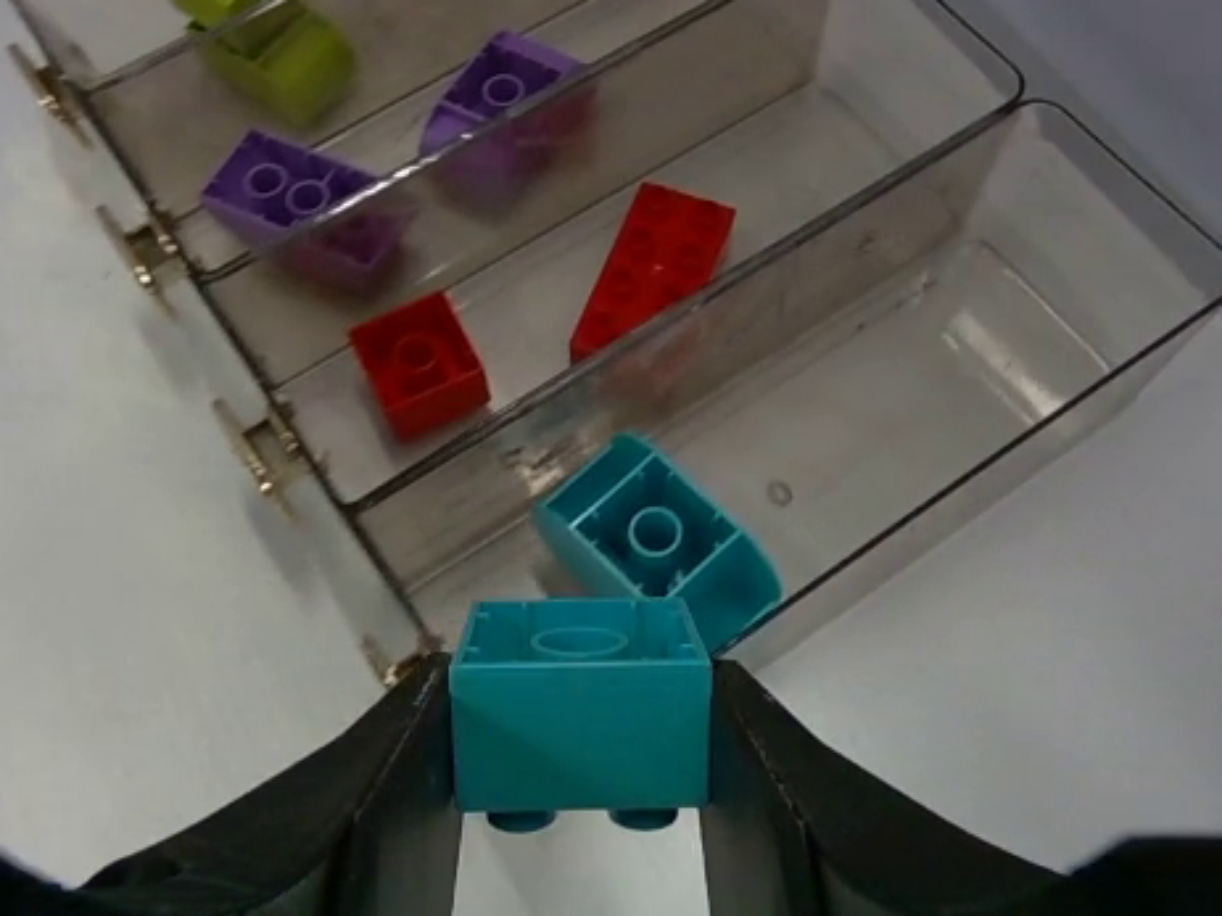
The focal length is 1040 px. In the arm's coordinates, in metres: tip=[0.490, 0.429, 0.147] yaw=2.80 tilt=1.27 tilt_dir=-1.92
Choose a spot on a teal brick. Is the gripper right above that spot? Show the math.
Teal brick: pixel (576, 698)
Going straight down, the gripper lands at: (580, 679)
Offset right in the picture ≈ 0.000 m
Offset up in the picture ≈ -0.009 m
Picture right, in the arm's axes = (cos(yaw), sin(yaw)) = (cos(2.80), sin(2.80)) = (-0.942, 0.335)
Picture up, in the arm's axes = (-sin(yaw), cos(yaw)) = (-0.335, -0.942)
Move = offset right × picture right + offset up × picture up = 0.000 × (-0.942, 0.335) + (-0.009) × (-0.335, -0.942) = (0.003, 0.008) m
New position = tip + move = (0.490, 0.429) + (0.003, 0.008) = (0.493, 0.437) m
Length of the move = √(0.003² + 0.008²) = 0.009 m
Lined up (within 0.02 m)? 0.009 < 0.02, so yes
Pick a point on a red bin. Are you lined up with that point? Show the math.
Red bin: pixel (853, 122)
Going straight down, the gripper lands at: (580, 679)
Offset right in the picture ≈ 0.093 m
Offset up in the picture ≈ 0.231 m
Picture right, in the arm's axes = (cos(yaw), sin(yaw)) = (cos(2.80), sin(2.80)) = (-0.942, 0.335)
Picture up, in the arm's axes = (-sin(yaw), cos(yaw)) = (-0.335, -0.942)
Move = offset right × picture right + offset up × picture up = 0.093 × (-0.942, 0.335) + 0.231 × (-0.335, -0.942) = (-0.165, -0.186) m
New position = tip + move = (0.490, 0.429) + (-0.165, -0.186) = (0.325, 0.243) m
Length of the move = √((-0.165)² + (-0.186)²) = 0.249 m
Lined up (within 0.02 m)? 0.249 ≥ 0.02, so no
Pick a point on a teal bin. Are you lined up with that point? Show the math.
Teal bin: pixel (972, 368)
Going straight down, the gripper lands at: (580, 679)
Offset right in the picture ≈ 0.120 m
Offset up in the picture ≈ 0.135 m
Picture right, in the arm's axes = (cos(yaw), sin(yaw)) = (cos(2.80), sin(2.80)) = (-0.942, 0.335)
Picture up, in the arm's axes = (-sin(yaw), cos(yaw)) = (-0.335, -0.942)
Move = offset right × picture right + offset up × picture up = 0.120 × (-0.942, 0.335) + 0.135 × (-0.335, -0.942) = (-0.158, -0.087) m
New position = tip + move = (0.490, 0.429) + (-0.158, -0.087) = (0.332, 0.342) m
Length of the move = √((-0.158)² + (-0.087)²) = 0.180 m
Lined up (within 0.02 m)? 0.180 ≥ 0.02, so no
